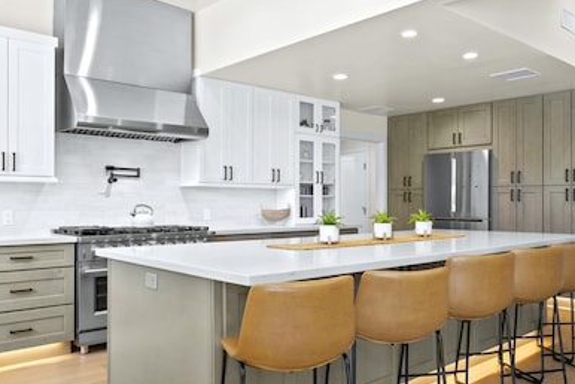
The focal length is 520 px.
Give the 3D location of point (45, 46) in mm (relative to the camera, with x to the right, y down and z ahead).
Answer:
(-1972, -1181, 4225)

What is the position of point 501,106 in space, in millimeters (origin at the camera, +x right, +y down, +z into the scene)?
(2553, -1022, 6300)

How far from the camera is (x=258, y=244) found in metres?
3.26

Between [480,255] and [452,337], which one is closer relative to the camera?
[480,255]

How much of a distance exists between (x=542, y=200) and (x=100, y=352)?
4.88m

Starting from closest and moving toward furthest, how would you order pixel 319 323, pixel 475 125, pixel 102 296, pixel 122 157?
1. pixel 319 323
2. pixel 102 296
3. pixel 122 157
4. pixel 475 125

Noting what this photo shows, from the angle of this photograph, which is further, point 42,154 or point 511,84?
point 511,84

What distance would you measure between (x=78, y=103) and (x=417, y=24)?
2709mm

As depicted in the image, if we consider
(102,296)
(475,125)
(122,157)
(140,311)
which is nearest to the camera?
(140,311)

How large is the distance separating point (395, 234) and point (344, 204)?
4052 mm

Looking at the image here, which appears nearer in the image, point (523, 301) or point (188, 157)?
point (523, 301)

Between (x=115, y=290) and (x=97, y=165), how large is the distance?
2222mm

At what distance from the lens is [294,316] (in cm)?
187

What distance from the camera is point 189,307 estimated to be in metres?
2.30

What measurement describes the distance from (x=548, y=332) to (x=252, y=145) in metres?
3.34

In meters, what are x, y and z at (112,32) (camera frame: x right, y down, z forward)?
(-1.55, -1.41, 4.60)

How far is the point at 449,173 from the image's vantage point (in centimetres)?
672

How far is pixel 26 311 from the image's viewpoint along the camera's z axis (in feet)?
12.6

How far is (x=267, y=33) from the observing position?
4.25 metres

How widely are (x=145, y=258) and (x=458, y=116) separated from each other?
17.4 ft

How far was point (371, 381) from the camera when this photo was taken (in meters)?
2.84

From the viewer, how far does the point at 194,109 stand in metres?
5.03

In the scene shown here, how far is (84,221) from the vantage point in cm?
472
